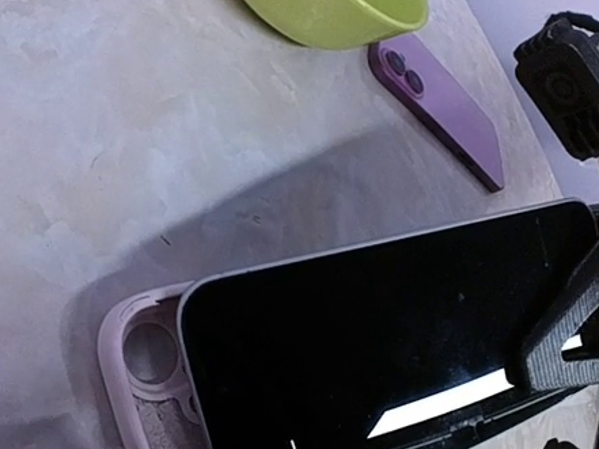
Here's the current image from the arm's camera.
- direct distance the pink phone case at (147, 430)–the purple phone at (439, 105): 10.1 in
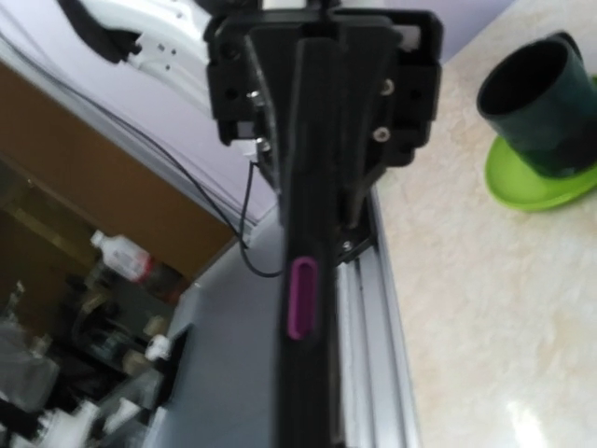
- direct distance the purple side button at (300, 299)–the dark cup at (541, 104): 11.5 in
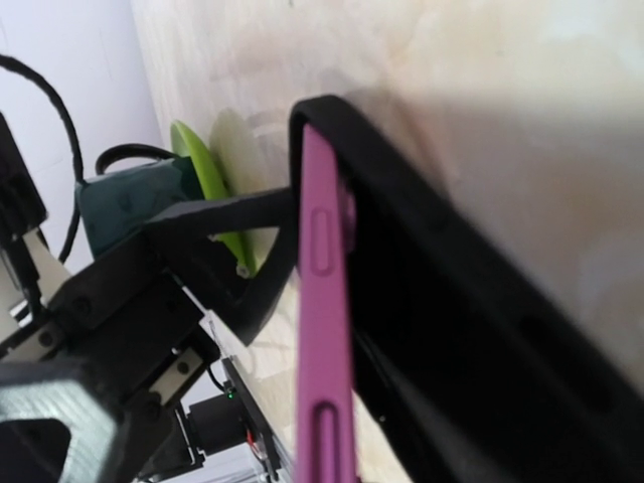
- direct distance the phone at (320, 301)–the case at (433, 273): 1.3 in
